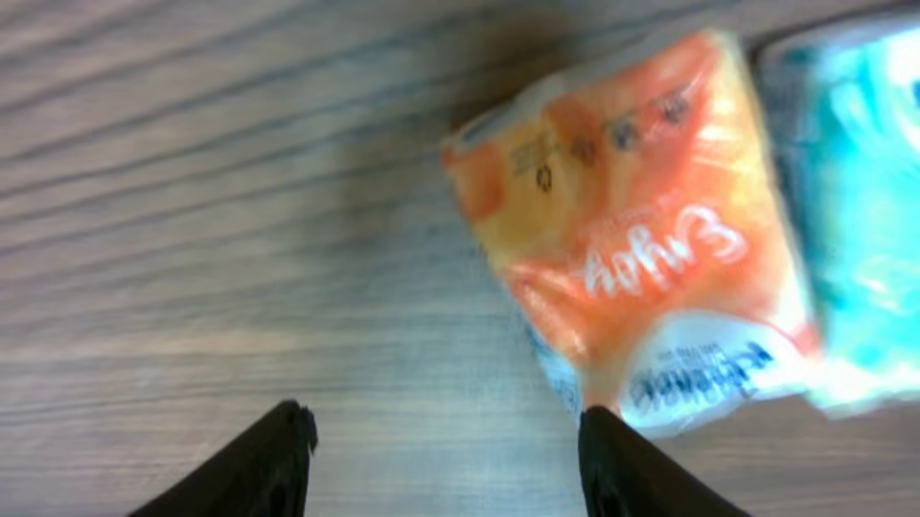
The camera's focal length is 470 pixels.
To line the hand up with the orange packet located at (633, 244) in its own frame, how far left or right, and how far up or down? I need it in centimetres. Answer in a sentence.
To line the gripper up with the orange packet located at (633, 244) in its own frame, it should move 3.2 centimetres to the right and 3.8 centimetres up.
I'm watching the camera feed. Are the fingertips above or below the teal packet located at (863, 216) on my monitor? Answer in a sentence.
The fingertips appear below the teal packet located at (863, 216) in the frame.
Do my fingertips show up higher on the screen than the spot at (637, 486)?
Yep.
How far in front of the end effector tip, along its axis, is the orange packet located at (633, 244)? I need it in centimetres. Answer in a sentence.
The along-axis distance from the fingertips to the orange packet located at (633, 244) works out to 0.5 centimetres.
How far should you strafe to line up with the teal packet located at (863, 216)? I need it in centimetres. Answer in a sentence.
The arm's lateral step to align the jaws with the teal packet located at (863, 216) is 7.1 centimetres to the right.
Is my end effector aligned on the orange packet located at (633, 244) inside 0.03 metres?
nope
